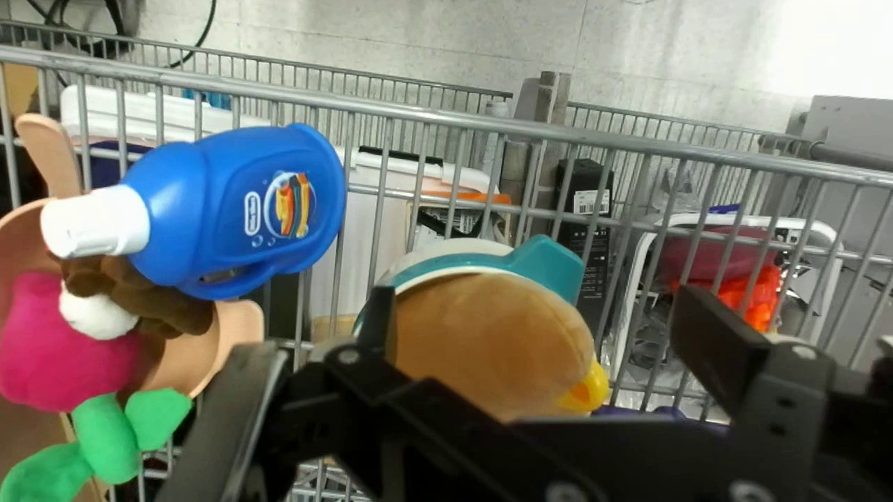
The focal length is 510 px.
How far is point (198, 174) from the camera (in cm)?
19.2
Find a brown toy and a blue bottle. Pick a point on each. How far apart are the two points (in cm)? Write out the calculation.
Brown toy: at (494, 337), depth ≈ 20.5 cm
Blue bottle: at (221, 211), depth ≈ 19.7 cm
Offset in the image plane ≈ 11.7 cm
Depth offset = 20.5 - 19.7 = 0.8 cm
Distance = √(offset in the image plane² + depth offset²) = √(11.7² + 0.8²) = 11.7 cm
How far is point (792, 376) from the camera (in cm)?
10.6
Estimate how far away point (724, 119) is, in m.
0.97
